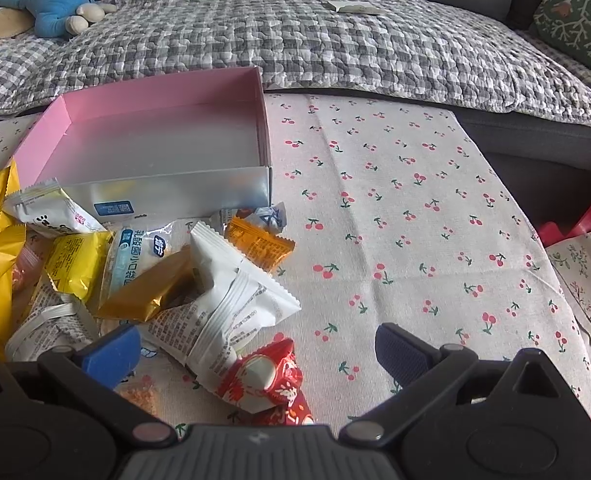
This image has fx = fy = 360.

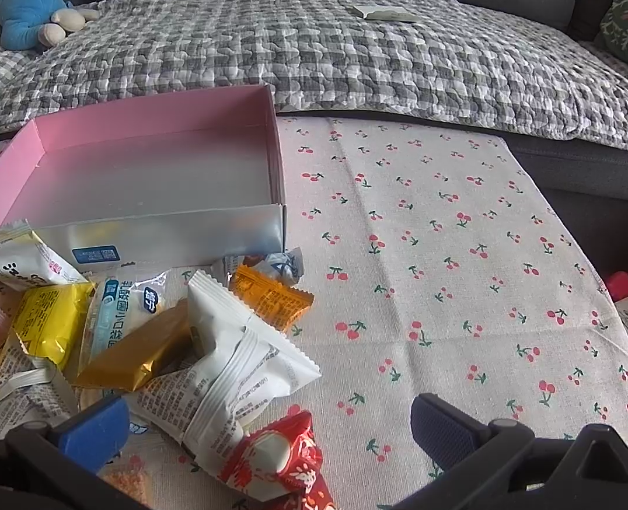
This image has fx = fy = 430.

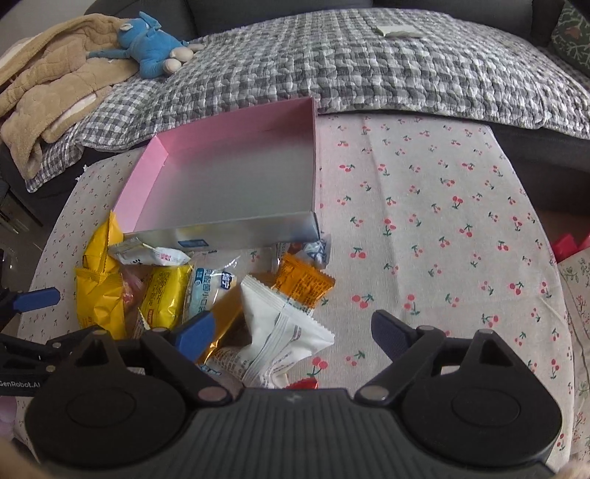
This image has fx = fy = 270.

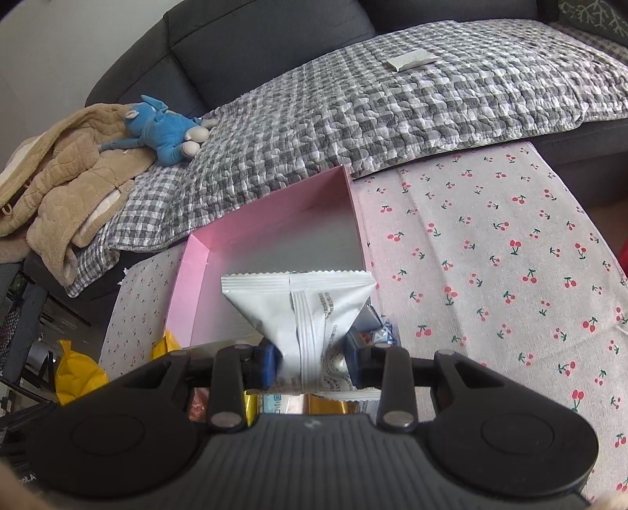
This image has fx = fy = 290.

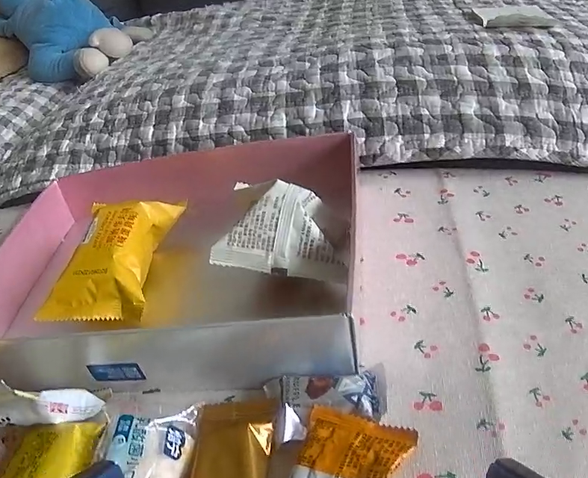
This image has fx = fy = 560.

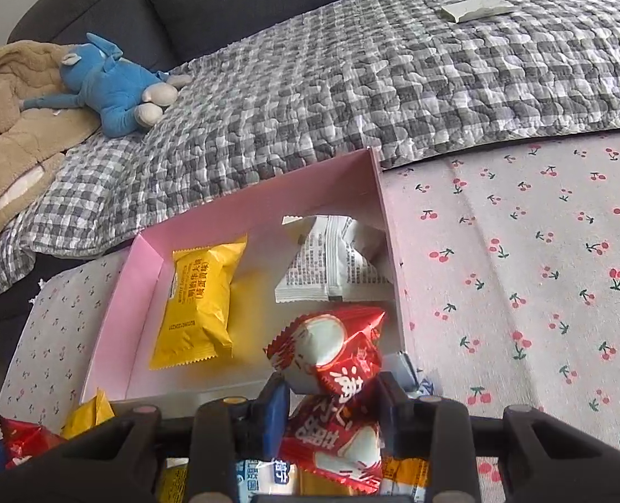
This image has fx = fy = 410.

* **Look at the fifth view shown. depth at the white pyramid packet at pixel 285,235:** 311 mm
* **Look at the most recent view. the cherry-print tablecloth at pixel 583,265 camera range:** 234 mm
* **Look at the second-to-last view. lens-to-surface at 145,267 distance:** 352 mm
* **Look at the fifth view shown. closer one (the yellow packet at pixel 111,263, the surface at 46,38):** the yellow packet at pixel 111,263
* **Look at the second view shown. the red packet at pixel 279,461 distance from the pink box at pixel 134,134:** 363 mm
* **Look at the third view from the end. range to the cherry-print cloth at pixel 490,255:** 241 mm
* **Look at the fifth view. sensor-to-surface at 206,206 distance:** 433 mm
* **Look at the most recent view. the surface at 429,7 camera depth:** 483 mm
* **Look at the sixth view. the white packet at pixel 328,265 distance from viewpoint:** 267 mm
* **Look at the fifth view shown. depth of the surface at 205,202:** 436 mm
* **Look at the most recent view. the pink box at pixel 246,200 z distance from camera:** 372 mm
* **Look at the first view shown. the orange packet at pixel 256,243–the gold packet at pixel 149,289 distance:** 84 mm
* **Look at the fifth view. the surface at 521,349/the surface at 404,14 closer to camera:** the surface at 521,349
